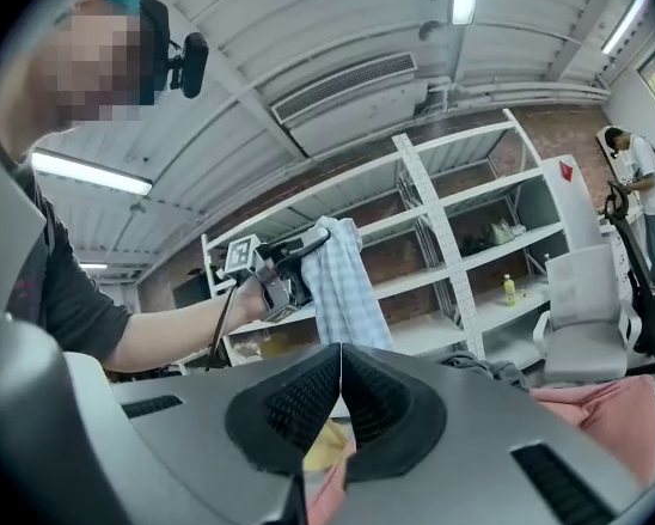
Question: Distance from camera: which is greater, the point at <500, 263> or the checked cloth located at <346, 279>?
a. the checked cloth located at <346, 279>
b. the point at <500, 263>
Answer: b.

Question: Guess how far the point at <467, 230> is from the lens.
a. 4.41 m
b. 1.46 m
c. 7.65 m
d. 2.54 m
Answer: b.

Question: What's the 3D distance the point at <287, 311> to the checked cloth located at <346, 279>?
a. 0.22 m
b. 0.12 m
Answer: b.

